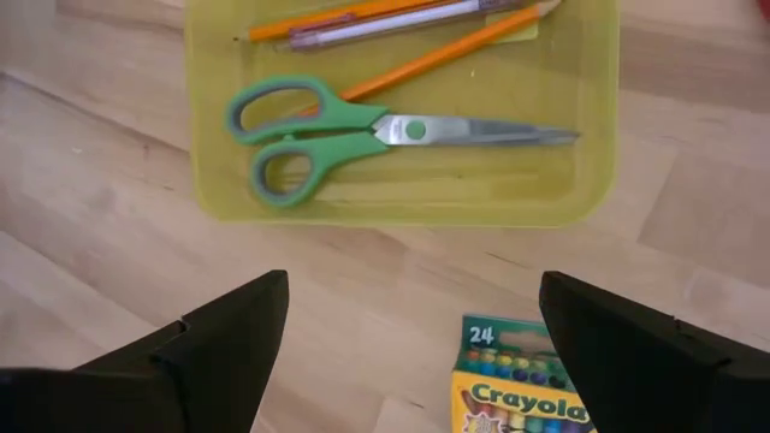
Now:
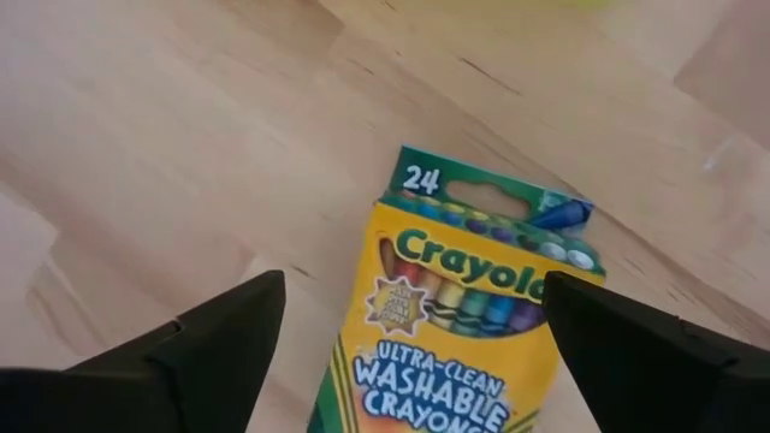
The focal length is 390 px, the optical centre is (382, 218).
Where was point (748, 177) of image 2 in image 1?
[723, 295]
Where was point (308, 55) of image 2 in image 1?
[390, 269]
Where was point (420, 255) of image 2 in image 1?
[489, 398]
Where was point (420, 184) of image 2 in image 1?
[481, 338]
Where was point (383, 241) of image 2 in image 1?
[463, 392]
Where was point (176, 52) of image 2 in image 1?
[312, 279]
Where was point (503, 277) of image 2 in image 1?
[547, 407]
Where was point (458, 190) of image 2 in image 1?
[508, 337]
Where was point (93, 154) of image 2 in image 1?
hidden
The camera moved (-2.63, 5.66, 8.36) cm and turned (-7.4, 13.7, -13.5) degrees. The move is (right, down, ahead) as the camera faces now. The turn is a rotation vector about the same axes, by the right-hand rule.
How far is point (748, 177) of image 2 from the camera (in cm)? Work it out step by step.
Match in image 1: (723, 295)
Lens distortion: small
Without the rotation = (723, 295) rotated by (7.4, -13.7, 13.5) degrees = (563, 291)
Parallax in x = 563 - 748 = -185 px
Pixels from centre = 563 - 382 = 181 px
Depth = (focal length × move right - pixels from centre × move ahead) / parallax = (390 × (-2.63) - 181 × 8.36) / (-185) = (-1025.7 - 1513.16) / (-185) = -2538.86 / (-185) = 13.7 cm
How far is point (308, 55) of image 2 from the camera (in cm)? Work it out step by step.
Match in image 1: (390, 269)
Lens distortion: small
Without the rotation = (390, 269) rotated by (7.4, -13.7, 13.5) degrees = (290, 209)
Parallax in y = 209 - 55 = 154 px
Pixels from centre = 209 - 218 = -9 px
Depth = (focal length × move down - pixels from centre × move ahead) / parallax = (390 × 5.66 - (-9) × 8.36) / 154 = (2207.4 - (-75.24)) / 154 = 2282.64 / 154 = 14.8 cm
